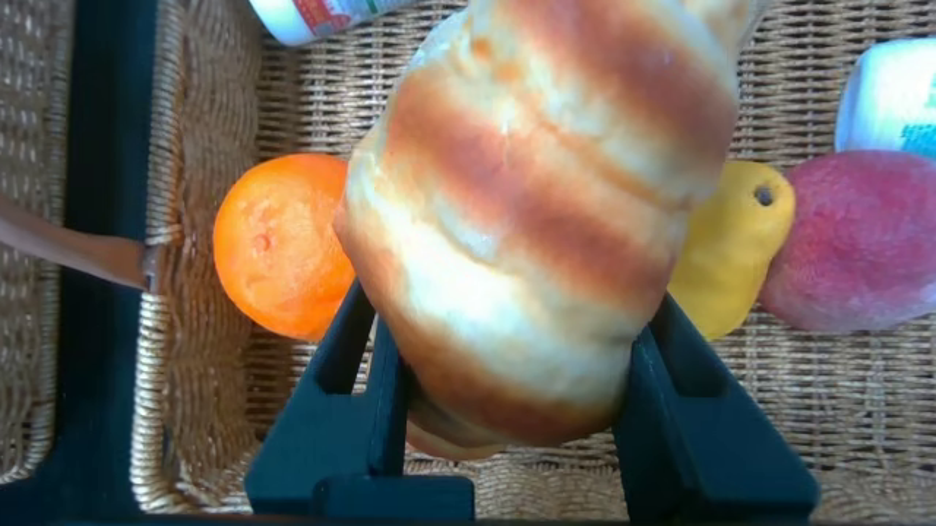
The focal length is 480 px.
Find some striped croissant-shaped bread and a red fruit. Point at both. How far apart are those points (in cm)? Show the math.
Striped croissant-shaped bread: at (537, 159), depth ≈ 6.9 cm
Red fruit: at (853, 268), depth ≈ 15.7 cm
Difference across the image ≈ 12.0 cm
Depth difference = 15.7 - 6.9 = 8.8 cm
Straight-line distance = sqrt(difference across the image^2 + depth difference^2) = sqrt(12.0^2 + 8.8^2) = 14.9 cm
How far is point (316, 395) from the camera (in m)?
0.075
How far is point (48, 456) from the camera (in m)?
0.231
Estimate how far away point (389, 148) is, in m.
0.078
